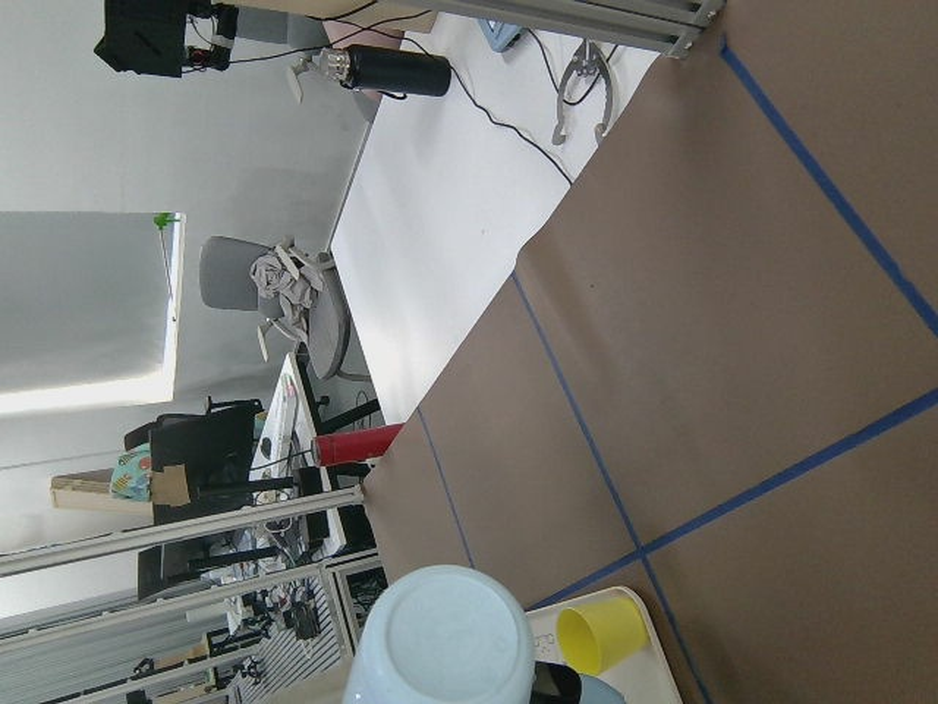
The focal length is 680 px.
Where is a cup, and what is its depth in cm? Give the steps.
Pixel: (601, 631)
Edges: (560, 647), (644, 622)
Size in pixels = sqrt((644 - 560)^2 + (647 - 622)^2) = 88 px
Physical size ≈ 9.9 cm
Distance = focal length * physical size / size in pixels = 680 * 9.9 / 88 = 76.5 cm
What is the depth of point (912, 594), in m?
0.51
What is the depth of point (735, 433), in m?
0.64
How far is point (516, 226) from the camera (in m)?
1.10
